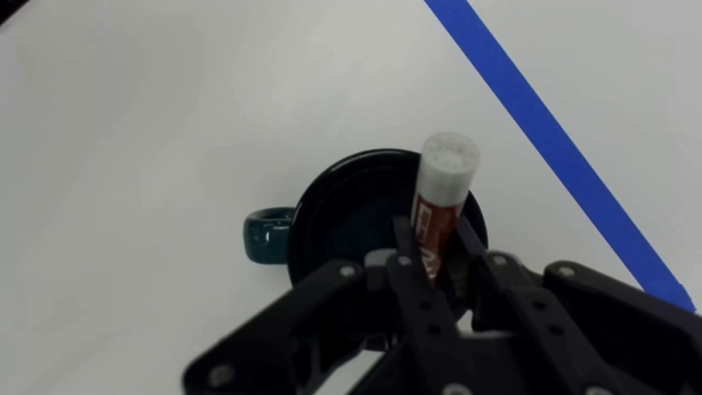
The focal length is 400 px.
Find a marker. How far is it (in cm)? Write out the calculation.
Position in the image: (442, 186)
Opposite edges: (414, 196), (461, 212)
Size in the image = √((461 − 414)² + (212 − 196)²) = 50 px
Actual size ≈ 1.8 cm
Distance = focal length × actual size / size in the image = 400 × 1.8 / 50 = 14.4 cm
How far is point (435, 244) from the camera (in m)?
0.155
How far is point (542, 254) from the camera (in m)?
0.298
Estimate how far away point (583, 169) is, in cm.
29.1
